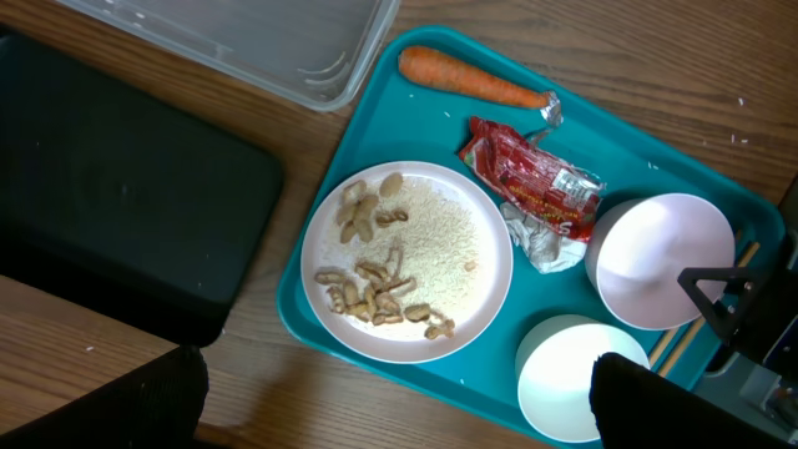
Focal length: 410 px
How long do you think the red wrapper is in metres? A rough figure will do.

0.12 meters

From this photo, how wide is the red wrapper in metres? A rough figure will do.

0.05 meters

From where the camera stands, is the small white bowl located at (x=561, y=349) or the carrot closer?

the carrot

